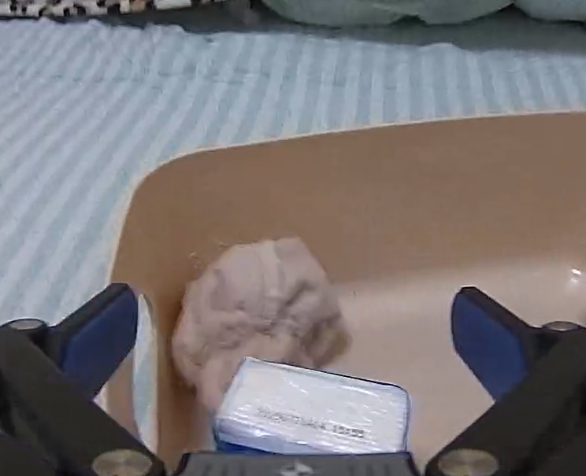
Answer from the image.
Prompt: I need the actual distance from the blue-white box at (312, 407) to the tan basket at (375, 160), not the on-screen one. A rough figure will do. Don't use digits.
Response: One hundred forty-nine millimetres.

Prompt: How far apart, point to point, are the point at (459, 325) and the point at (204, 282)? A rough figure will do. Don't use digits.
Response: One hundred seventy-two millimetres.

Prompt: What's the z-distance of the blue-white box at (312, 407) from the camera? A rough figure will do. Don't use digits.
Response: Two hundred three millimetres.

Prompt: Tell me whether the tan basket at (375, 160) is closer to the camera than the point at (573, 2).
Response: Yes.

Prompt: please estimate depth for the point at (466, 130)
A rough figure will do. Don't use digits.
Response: Three hundred seven millimetres.

